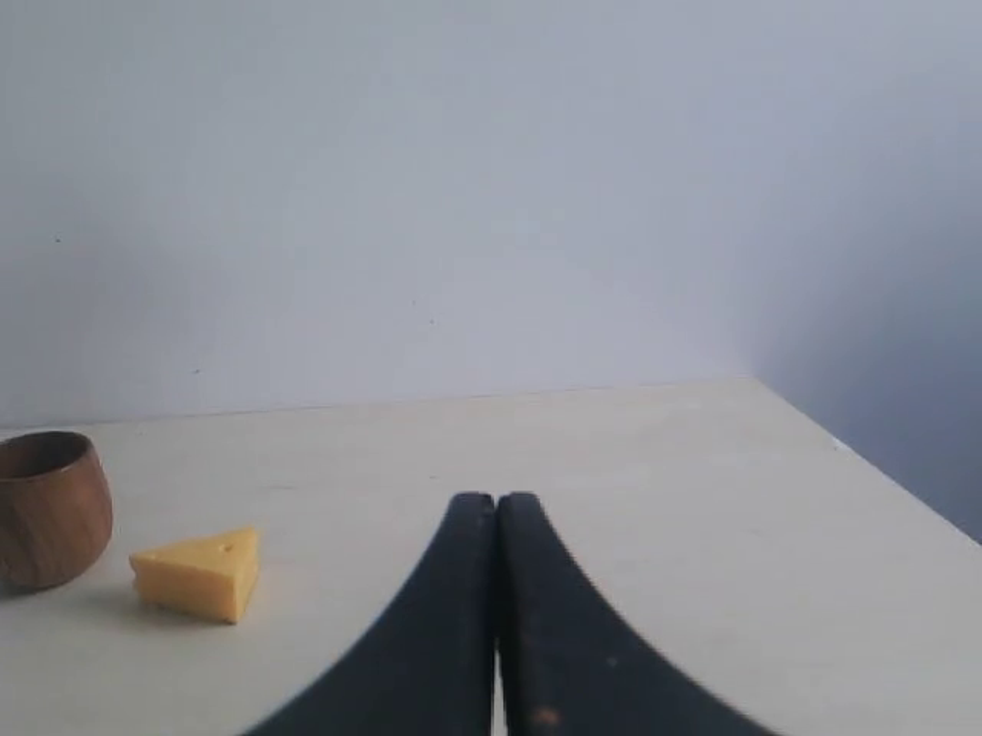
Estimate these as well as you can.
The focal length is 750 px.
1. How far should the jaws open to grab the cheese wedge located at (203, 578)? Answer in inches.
around 2 in
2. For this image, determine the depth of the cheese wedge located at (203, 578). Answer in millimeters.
around 425 mm
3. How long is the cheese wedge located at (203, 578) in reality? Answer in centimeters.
around 7 cm
